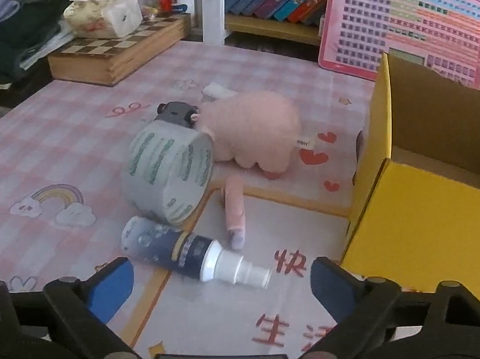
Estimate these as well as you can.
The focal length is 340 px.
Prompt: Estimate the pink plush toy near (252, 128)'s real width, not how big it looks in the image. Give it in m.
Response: Best guess: 0.074m.

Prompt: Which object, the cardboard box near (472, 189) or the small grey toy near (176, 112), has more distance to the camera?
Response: The small grey toy is deeper.

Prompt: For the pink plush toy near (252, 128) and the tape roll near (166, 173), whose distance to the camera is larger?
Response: The pink plush toy is further away.

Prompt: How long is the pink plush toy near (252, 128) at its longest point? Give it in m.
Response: Somewhere around 0.105m.

